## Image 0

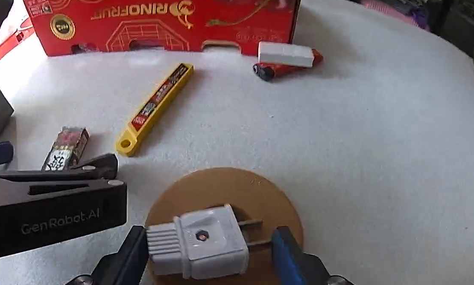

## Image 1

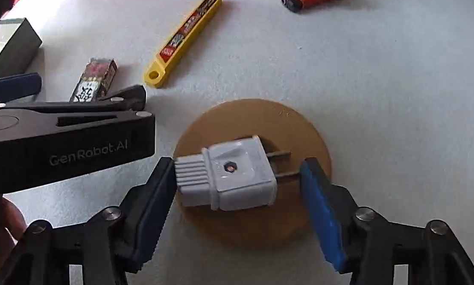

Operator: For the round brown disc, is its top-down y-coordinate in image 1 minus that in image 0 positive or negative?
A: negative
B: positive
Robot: A
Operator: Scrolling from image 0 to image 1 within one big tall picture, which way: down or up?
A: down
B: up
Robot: A
